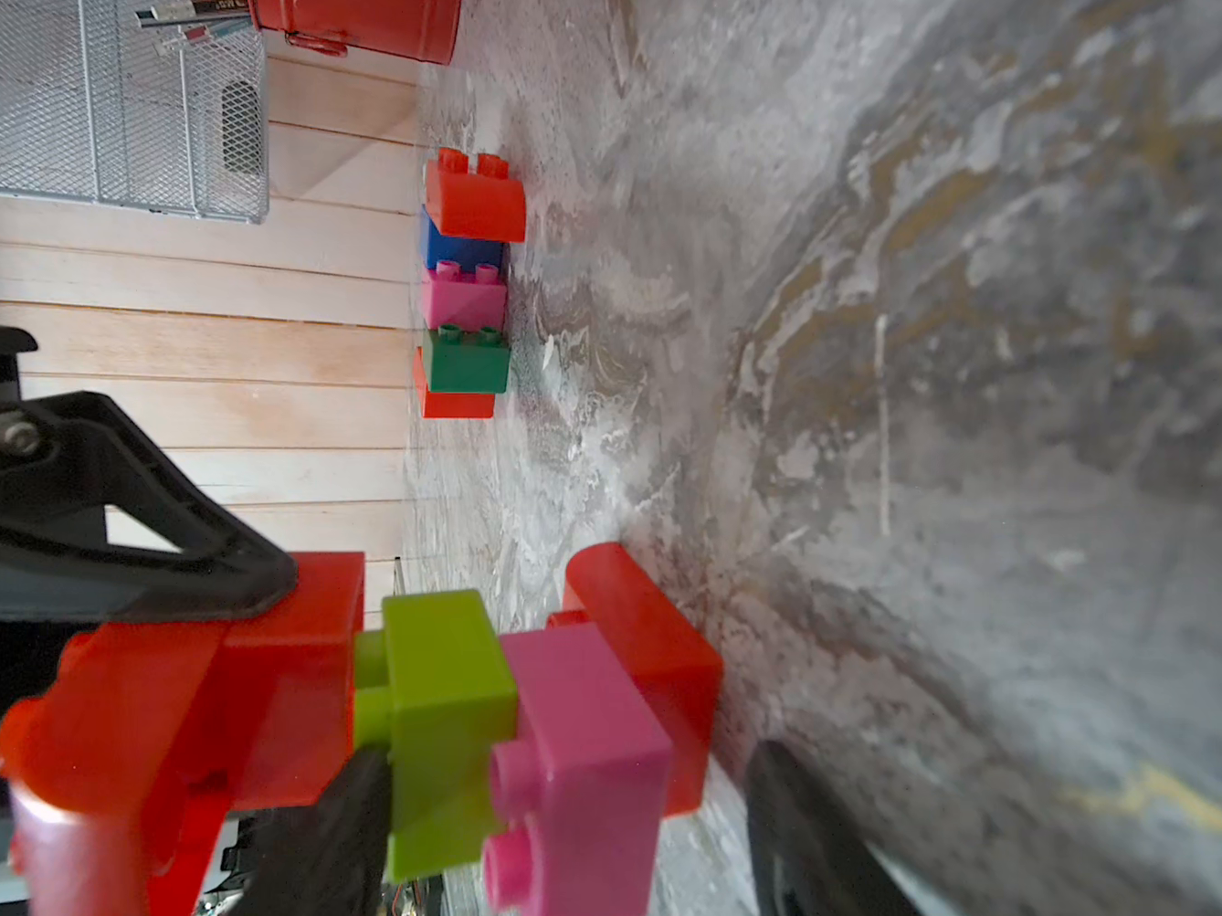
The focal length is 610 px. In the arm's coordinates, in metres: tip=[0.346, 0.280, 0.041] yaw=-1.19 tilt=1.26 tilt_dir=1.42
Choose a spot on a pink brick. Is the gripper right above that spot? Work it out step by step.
Pink brick: pixel (582, 774)
Spot straight below the gripper: (579, 780)
Offset right in the picture ≈ 0.009 m
Offset up in the picture ≈ 0.005 m
Picture right, in the arm's axes = (cos(yaw), sin(yaw)) = (cos(-1.19), sin(-1.19)) = (0.372, -0.928)
Picture up, in the arm's axes = (-sin(yaw), cos(yaw)) = (0.928, 0.372)
Move = offset right × picture right + offset up × picture up = 0.009 × (0.372, -0.928) + 0.005 × (0.928, 0.372) = (0.008, -0.006) m
New position = tip + move = (0.346, 0.280) + (0.008, -0.006) = (0.354, 0.274) m
Distance to move = √(0.008² + (-0.006)²) = 0.010 m
Lined up (within 0.02 m)? 0.010 < 0.02, so yes
